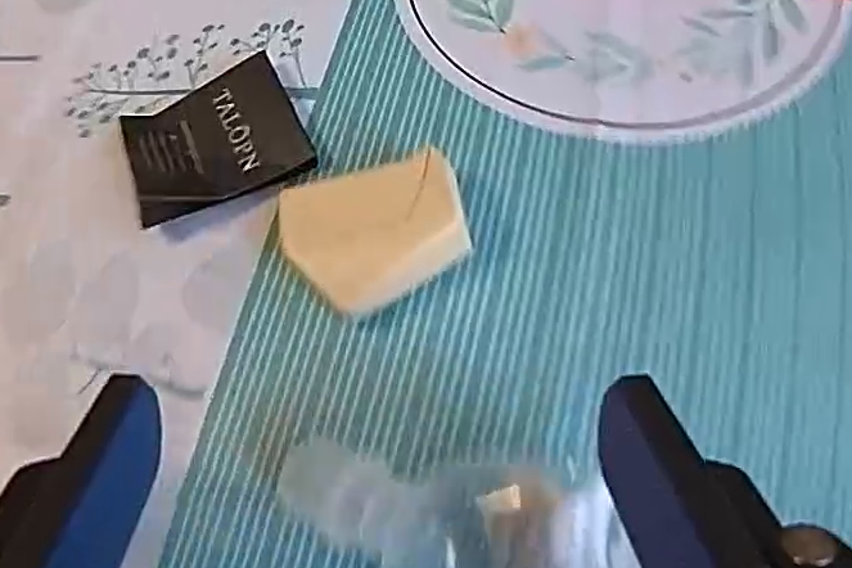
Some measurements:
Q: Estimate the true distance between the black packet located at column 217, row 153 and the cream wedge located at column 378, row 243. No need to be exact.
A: roughly 9 cm
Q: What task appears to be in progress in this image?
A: Possibly picking up a tabletop item
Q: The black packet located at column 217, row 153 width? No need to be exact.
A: 7 cm, roughly.
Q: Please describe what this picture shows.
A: Two dark gripper fingers are positioned over a table with a striped teal surface and a white patterned covering, on which lie a cream-coloured block, a black packet and a blurry transparent object, with part of a leaf-patterned round item at the top.
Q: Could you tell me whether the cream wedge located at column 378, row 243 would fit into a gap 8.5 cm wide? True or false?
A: True.
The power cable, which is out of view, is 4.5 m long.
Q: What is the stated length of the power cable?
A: 4.5 m
